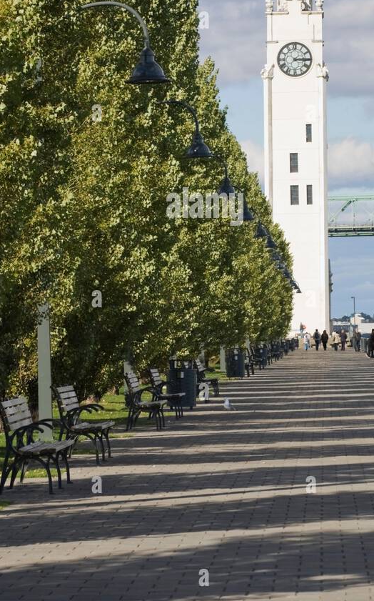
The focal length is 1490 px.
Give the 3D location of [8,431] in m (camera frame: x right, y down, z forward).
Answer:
(-2.00, 1.46, 16.83)

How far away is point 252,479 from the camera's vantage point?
18.1m

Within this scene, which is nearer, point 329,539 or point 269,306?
point 329,539

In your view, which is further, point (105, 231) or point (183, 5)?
point (183, 5)

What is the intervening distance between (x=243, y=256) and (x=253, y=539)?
42.9 metres

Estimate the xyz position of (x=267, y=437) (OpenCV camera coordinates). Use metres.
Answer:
(1.34, 2.28, 24.97)

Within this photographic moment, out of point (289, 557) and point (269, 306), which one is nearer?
point (289, 557)

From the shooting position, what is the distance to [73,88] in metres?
21.6

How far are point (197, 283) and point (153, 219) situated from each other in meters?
7.99

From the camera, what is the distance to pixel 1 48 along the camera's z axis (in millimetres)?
17220

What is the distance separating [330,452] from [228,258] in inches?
964

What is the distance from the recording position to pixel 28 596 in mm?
10220

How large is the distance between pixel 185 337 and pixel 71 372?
1042 centimetres

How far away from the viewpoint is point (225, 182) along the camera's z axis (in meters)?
34.5

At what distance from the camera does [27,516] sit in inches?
580

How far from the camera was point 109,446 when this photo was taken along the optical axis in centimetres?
2067

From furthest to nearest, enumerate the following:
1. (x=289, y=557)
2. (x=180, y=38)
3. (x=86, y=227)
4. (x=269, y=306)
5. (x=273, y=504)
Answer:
1. (x=269, y=306)
2. (x=180, y=38)
3. (x=86, y=227)
4. (x=273, y=504)
5. (x=289, y=557)

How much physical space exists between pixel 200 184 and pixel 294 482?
22.2 meters

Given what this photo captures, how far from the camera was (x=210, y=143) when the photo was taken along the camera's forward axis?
1684 inches

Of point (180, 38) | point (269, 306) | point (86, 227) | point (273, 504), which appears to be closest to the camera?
point (273, 504)

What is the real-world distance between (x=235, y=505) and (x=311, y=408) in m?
19.3

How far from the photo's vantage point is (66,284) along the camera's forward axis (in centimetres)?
2136

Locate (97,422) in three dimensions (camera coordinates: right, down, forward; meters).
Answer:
(-1.56, 2.12, 26.13)
